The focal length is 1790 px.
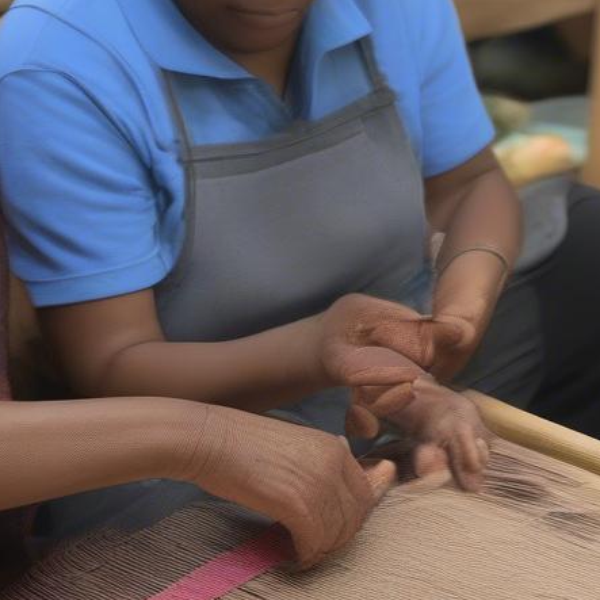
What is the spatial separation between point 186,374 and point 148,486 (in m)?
0.11

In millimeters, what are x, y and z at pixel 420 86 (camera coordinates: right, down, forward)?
(126, -225, 1916)

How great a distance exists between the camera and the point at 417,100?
191 cm

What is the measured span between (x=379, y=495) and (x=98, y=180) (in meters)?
0.38

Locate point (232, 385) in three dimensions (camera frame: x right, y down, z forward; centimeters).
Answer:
(-6, 8, 162)

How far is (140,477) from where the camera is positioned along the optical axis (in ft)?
4.63

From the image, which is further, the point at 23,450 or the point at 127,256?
the point at 127,256

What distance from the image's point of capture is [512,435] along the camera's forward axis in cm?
177

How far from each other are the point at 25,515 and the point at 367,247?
0.44 m

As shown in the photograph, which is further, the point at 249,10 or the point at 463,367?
the point at 463,367

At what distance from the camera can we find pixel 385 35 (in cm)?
184

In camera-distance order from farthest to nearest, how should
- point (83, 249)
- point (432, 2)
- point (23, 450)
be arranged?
point (432, 2)
point (83, 249)
point (23, 450)

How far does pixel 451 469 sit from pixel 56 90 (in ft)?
1.63

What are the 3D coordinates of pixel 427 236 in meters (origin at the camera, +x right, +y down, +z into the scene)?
(0.13, -0.07, 1.93)

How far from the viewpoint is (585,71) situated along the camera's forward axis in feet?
9.74

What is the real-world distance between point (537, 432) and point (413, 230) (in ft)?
0.83

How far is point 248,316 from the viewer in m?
1.73

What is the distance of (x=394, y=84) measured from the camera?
6.08ft

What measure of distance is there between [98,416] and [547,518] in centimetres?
42

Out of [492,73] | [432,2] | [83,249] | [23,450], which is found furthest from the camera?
[492,73]

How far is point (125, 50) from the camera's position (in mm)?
1649

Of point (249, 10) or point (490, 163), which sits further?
point (490, 163)

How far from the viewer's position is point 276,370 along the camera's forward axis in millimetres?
1620
